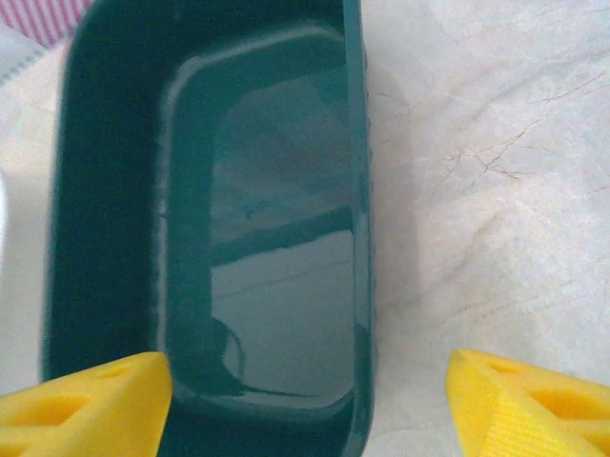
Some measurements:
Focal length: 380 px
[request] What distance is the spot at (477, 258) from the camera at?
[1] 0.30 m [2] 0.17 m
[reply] [2] 0.17 m
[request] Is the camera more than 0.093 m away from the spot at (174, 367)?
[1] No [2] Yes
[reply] [2] Yes
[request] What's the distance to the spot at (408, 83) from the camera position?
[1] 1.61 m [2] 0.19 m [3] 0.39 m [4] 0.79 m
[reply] [2] 0.19 m
